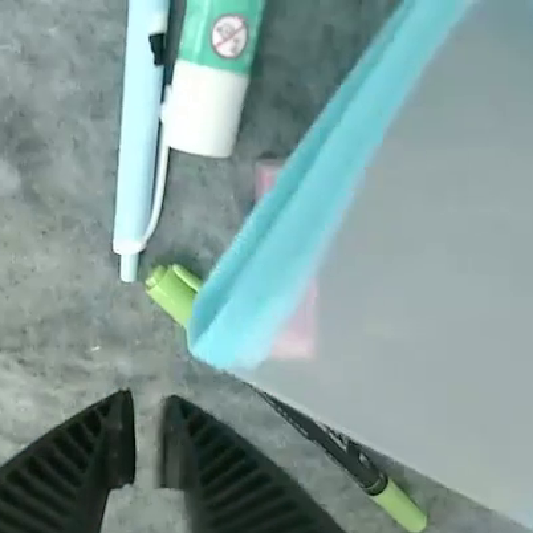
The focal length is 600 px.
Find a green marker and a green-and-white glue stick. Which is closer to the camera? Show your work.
Green marker: at (173, 285), depth: about 18.0 cm
Green-and-white glue stick: at (219, 36), depth: about 14.5 cm
Comparison: 14.5 < 18.0
Answer: green-and-white glue stick
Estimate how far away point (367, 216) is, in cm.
17.8
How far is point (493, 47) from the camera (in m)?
0.159
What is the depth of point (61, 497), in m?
0.099
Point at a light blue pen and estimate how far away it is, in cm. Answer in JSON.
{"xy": [142, 153], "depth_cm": 16.7}
